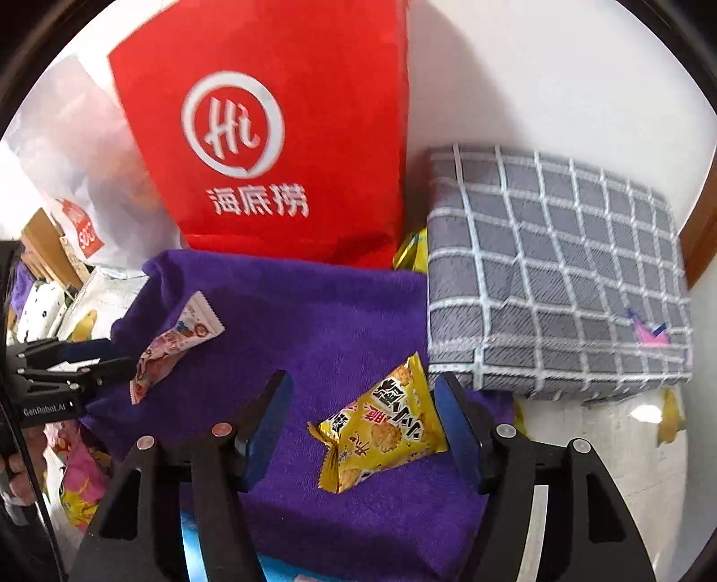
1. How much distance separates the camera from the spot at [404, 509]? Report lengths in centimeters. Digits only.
13.8
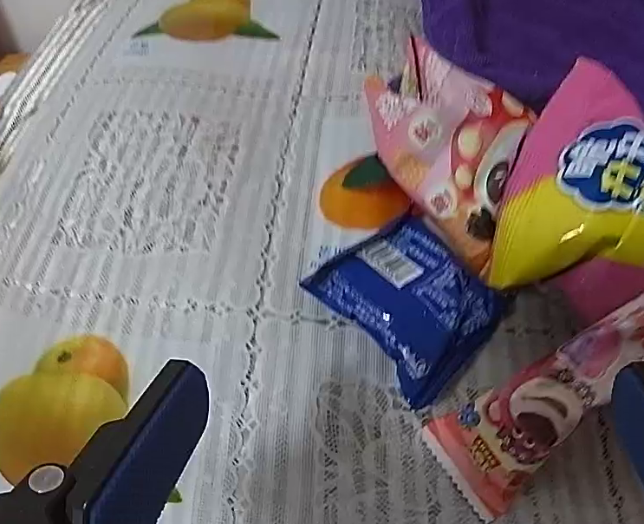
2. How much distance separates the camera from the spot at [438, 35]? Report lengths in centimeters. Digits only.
25.0
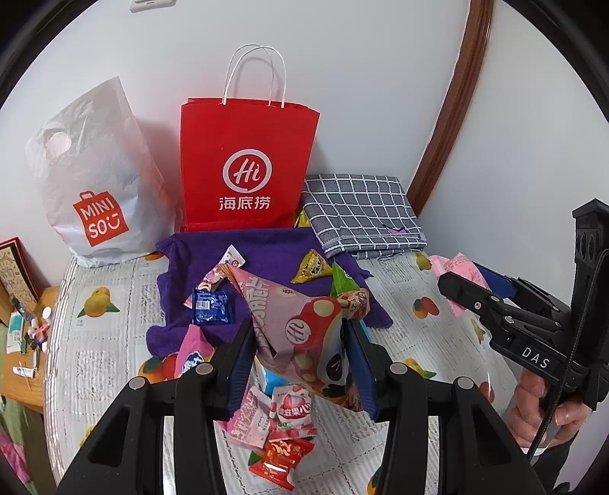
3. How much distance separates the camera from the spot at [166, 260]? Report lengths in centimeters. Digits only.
38.9
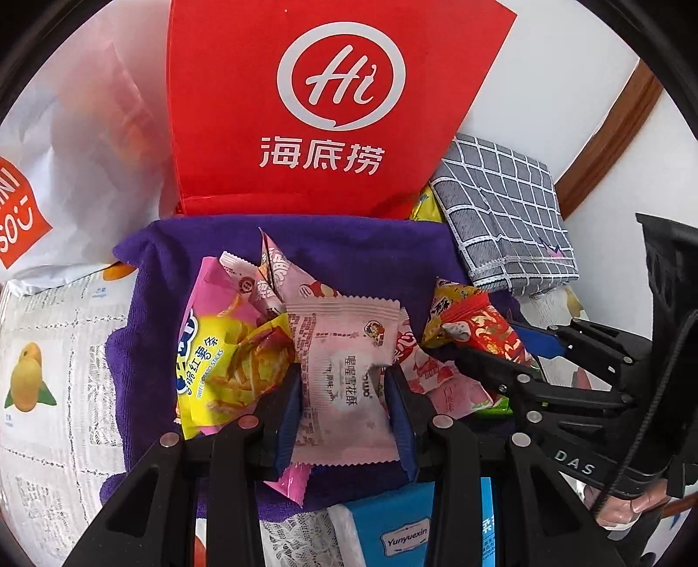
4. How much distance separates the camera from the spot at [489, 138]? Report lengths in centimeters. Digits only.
31.2
